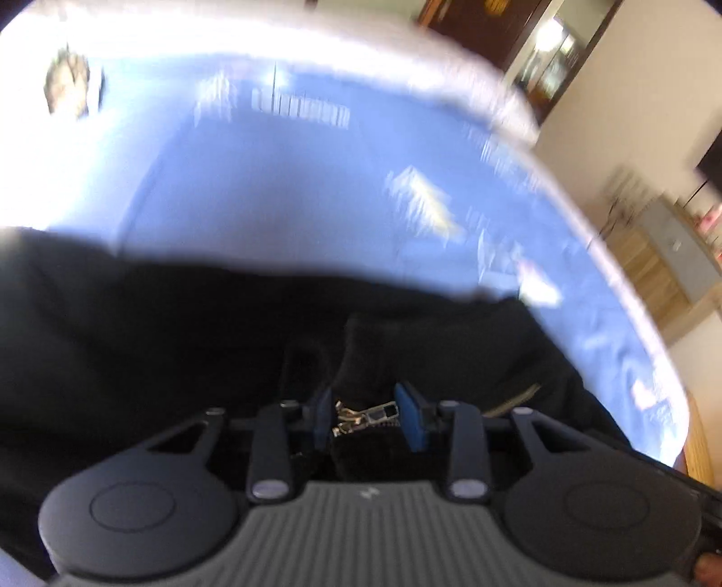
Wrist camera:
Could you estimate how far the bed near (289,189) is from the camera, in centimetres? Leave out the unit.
32.2
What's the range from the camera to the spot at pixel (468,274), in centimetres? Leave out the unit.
34.7
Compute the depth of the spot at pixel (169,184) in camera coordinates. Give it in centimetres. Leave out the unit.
26.1
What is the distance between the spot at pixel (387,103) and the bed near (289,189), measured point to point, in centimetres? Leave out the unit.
46.7
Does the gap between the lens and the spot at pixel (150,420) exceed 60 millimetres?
Yes.
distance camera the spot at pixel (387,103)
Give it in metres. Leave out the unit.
0.635
